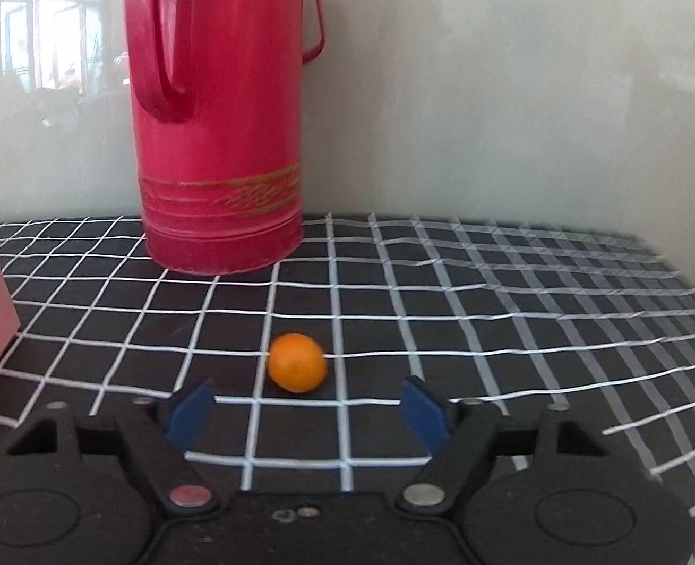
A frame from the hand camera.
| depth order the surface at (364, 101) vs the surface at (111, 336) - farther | the surface at (364, 101) |
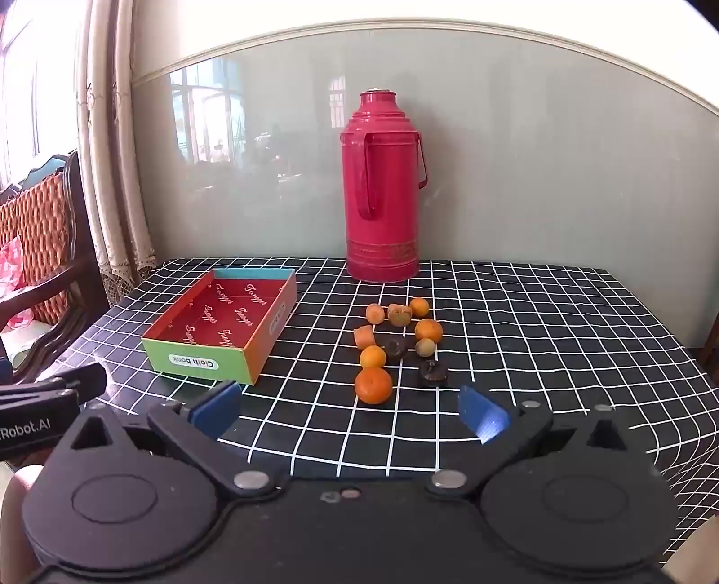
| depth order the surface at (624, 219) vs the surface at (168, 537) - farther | the surface at (624, 219) |
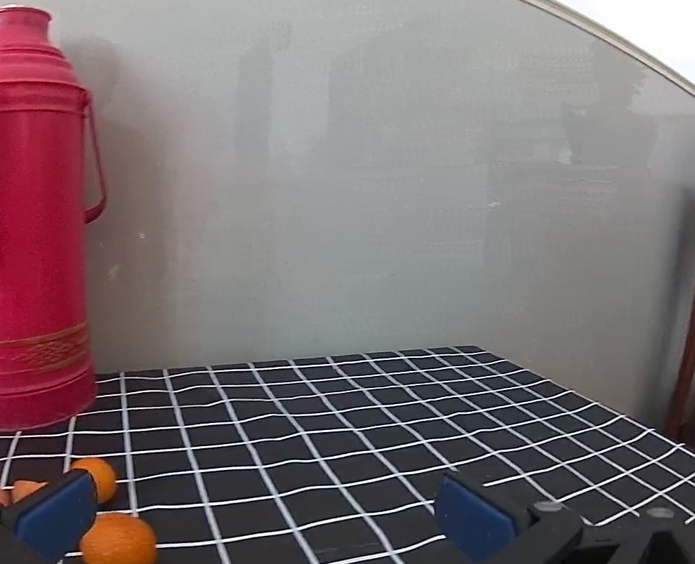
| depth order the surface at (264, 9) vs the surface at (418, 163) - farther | the surface at (418, 163) |
